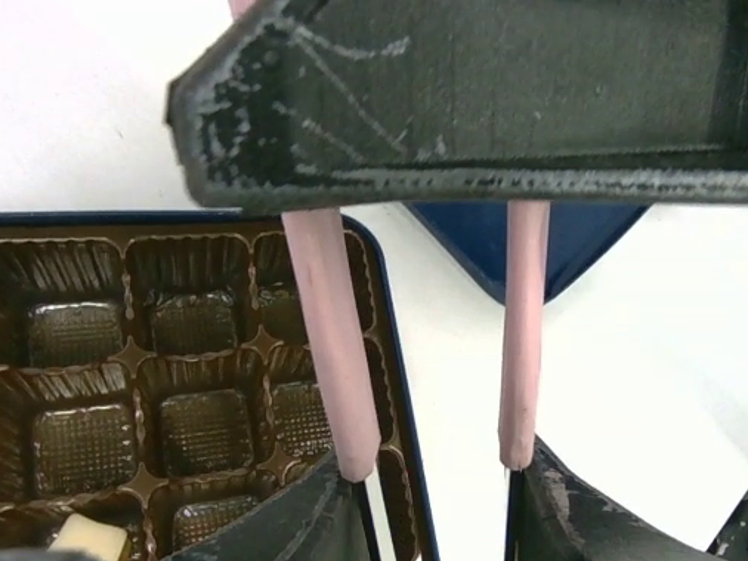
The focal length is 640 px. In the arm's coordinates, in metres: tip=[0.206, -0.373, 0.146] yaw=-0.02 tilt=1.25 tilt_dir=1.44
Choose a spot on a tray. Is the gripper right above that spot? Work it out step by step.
Tray: at (101, 384)
Spot straight below the gripper: (440, 437)
Gap right in the picture: about -0.093 m
Gap up in the picture: about 0.036 m
Picture right, in the arm's axes = (cos(yaw), sin(yaw)) = (cos(-0.02), sin(-0.02)) = (1.000, -0.020)
Picture up, in the arm's axes = (-sin(yaw), cos(yaw)) = (0.020, 1.000)
Move = gap right * picture right + gap up * picture up = -0.093 * (1.000, -0.020) + 0.036 * (0.020, 1.000) = (-0.092, 0.038) m
Goal = tip + move = (0.206, -0.373) + (-0.092, 0.038) = (0.114, -0.335) m
Length of the move = sqrt((-0.092)^2 + 0.038^2) = 0.100 m
Lined up (within 0.02 m)? 0.100 >= 0.02, so no
